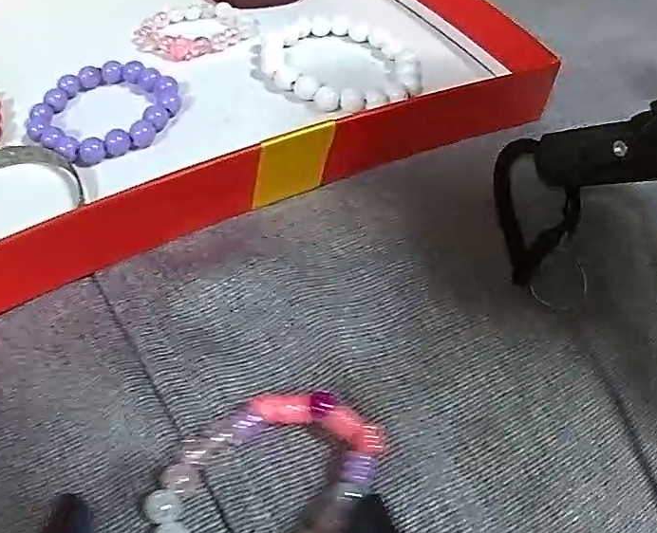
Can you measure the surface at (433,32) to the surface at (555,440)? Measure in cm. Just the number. 20.3
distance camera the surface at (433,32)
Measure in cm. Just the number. 27.1
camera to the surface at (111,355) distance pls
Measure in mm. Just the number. 147
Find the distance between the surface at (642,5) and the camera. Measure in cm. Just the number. 43.3
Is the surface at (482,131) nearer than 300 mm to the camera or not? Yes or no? Yes
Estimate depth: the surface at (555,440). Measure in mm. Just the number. 147
